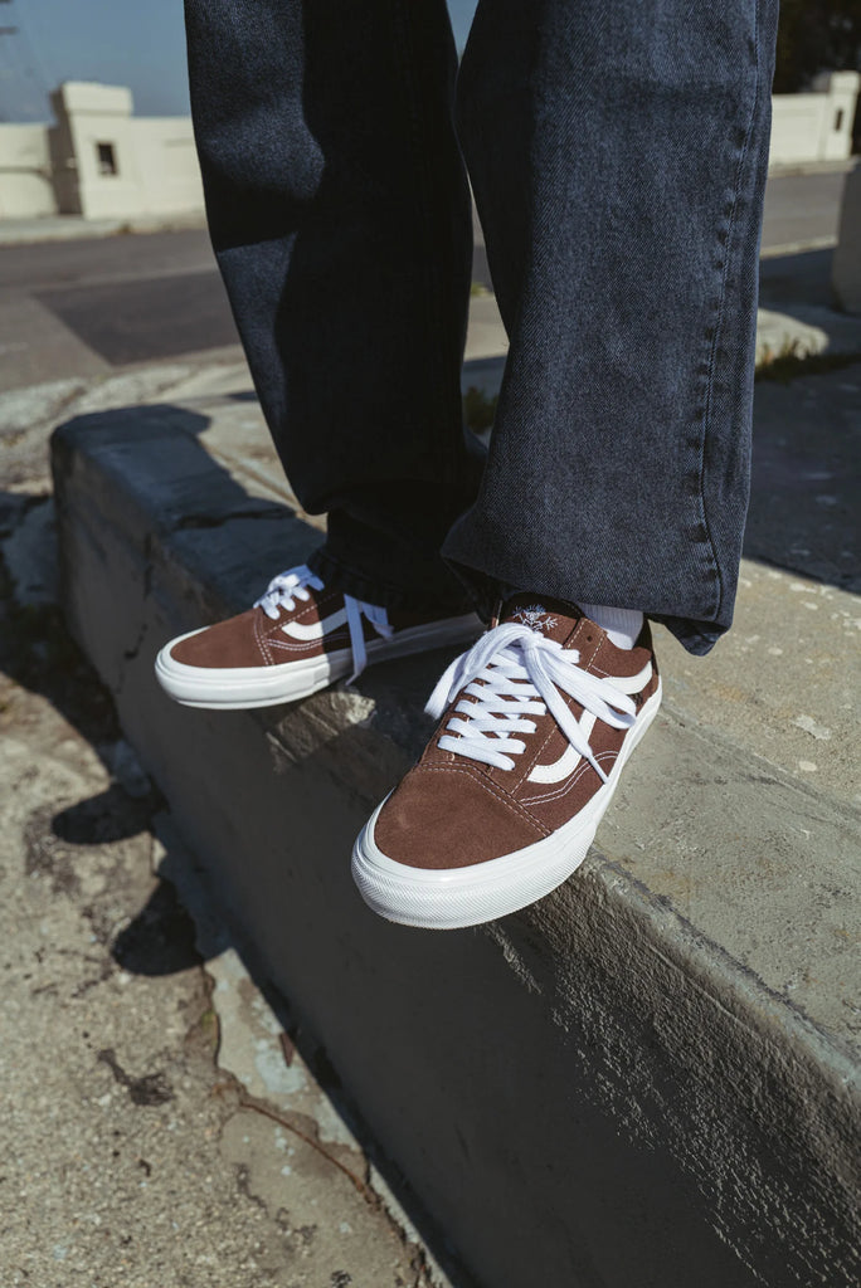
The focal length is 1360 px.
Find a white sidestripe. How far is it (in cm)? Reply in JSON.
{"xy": [587, 730], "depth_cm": 82.2}
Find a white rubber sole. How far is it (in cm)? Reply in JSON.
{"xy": [295, 673], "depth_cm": 98.2}
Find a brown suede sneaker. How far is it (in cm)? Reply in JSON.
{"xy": [510, 770], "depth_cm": 79.4}
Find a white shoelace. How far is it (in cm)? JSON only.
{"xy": [521, 694], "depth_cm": 82.6}
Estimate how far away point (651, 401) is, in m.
0.76
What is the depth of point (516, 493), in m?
0.79
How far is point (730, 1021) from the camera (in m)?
0.70
